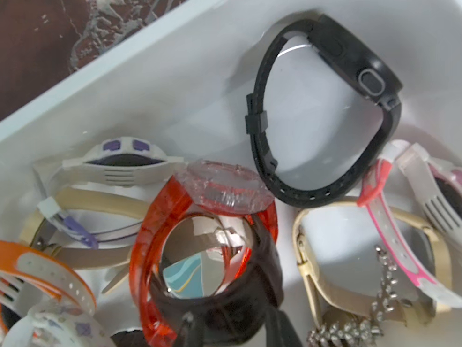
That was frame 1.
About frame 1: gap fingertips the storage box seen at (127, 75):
8.7 cm.
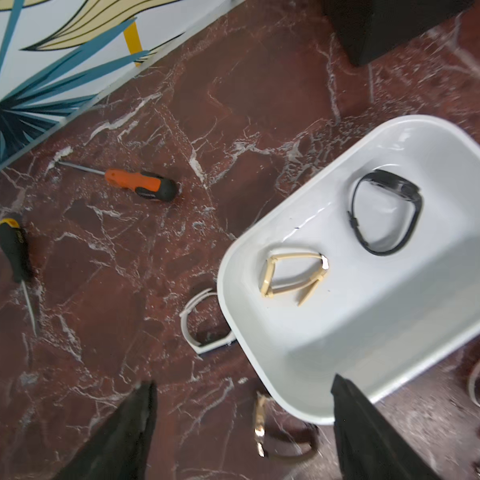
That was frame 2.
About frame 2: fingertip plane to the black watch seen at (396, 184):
17.4 cm.
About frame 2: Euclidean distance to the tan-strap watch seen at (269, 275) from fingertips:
18.5 cm.
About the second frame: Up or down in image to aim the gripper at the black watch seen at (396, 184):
Up.
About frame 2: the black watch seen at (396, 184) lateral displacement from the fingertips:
13.8 cm right.
